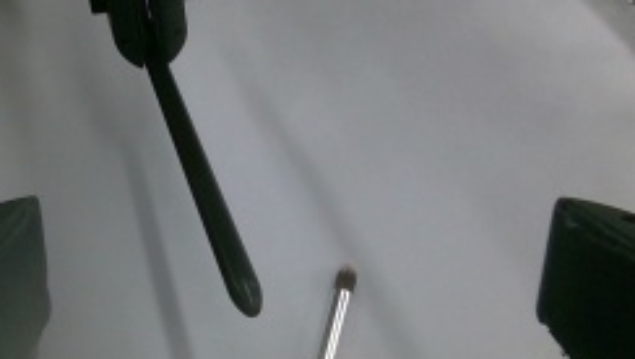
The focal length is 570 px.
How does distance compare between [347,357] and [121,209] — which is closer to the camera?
[347,357]

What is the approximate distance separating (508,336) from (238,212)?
0.113 metres

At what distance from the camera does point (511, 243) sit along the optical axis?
0.234m

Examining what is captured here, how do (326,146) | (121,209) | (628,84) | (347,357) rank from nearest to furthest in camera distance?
(347,357)
(121,209)
(326,146)
(628,84)

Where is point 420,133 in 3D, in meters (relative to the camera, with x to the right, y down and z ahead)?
(0.045, -0.021, 0.263)

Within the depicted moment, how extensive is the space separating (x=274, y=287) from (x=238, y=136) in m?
0.076

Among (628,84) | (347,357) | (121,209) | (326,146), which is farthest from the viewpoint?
(628,84)

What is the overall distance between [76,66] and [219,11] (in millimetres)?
82

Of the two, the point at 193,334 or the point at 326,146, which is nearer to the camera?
the point at 193,334

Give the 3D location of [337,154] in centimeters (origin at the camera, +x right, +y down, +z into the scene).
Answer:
(0.8, -1.1, 25.5)

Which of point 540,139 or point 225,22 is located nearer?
point 540,139

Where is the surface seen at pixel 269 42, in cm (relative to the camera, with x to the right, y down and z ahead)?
(-2.6, -7.1, 29.2)

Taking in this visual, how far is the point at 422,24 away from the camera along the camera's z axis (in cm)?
30.2

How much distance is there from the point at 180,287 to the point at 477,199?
127 millimetres

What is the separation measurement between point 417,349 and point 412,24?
17.0 centimetres

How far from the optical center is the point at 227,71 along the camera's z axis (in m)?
0.281

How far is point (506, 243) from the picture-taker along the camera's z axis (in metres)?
0.234

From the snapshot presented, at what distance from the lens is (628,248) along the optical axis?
0.082m

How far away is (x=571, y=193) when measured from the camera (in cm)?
24.8

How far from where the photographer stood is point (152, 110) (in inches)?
10.44

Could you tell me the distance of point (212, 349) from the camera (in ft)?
0.670

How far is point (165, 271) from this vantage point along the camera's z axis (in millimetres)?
220

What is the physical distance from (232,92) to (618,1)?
20.6 cm
